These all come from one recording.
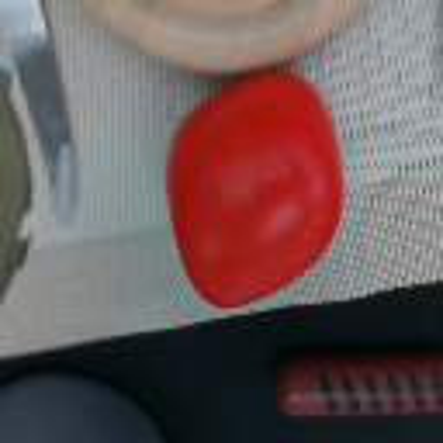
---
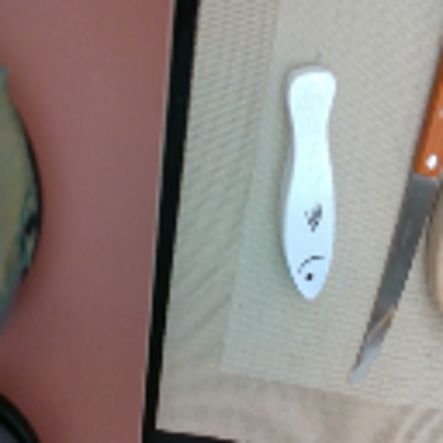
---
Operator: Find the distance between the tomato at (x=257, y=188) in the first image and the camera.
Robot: 0.123 m
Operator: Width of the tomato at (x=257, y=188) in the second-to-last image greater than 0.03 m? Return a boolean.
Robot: true
